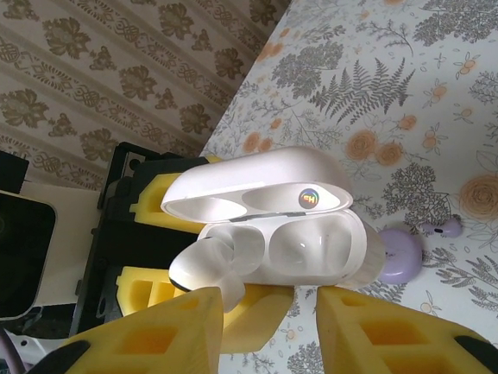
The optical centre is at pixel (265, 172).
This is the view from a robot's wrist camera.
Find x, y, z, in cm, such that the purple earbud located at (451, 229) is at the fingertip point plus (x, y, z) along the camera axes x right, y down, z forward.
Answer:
(15.2, 1.1, 18.3)
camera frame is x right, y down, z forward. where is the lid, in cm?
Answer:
(0.7, 0.2, 8.2)
